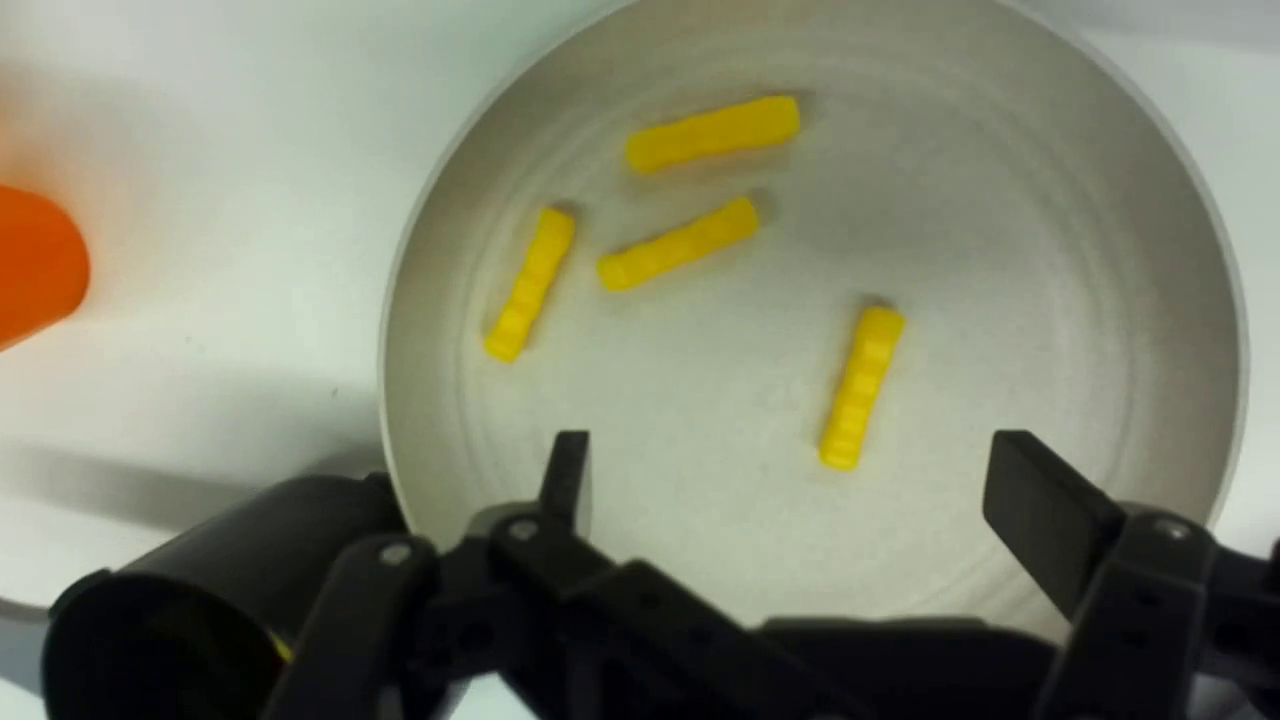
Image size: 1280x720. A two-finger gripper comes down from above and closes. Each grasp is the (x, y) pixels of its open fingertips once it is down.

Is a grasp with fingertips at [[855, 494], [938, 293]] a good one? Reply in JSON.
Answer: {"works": false, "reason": "slips"}

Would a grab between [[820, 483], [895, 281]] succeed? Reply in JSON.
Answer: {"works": true}

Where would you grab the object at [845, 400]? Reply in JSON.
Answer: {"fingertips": [[805, 371], [909, 400]]}

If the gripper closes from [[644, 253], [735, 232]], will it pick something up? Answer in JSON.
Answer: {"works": false, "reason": "too_narrow"}

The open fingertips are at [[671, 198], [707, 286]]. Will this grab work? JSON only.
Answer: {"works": true}

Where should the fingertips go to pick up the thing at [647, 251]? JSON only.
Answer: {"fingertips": [[658, 199], [699, 294]]}

